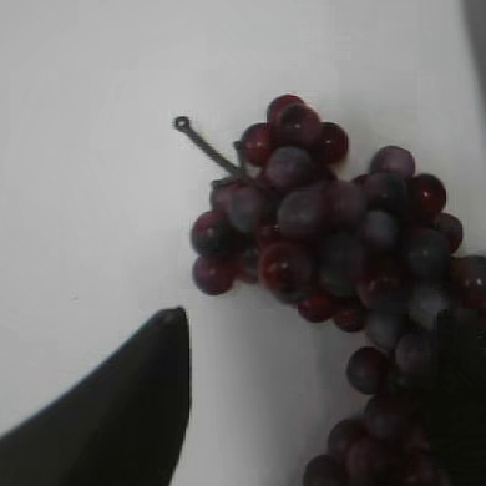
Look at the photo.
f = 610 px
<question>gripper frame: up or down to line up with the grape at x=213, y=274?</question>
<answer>Go down.</answer>
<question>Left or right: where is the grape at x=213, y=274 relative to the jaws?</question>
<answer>Going by the photo, left.</answer>
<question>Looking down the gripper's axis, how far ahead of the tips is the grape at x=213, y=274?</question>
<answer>96 millimeters in the pointing direction.</answer>
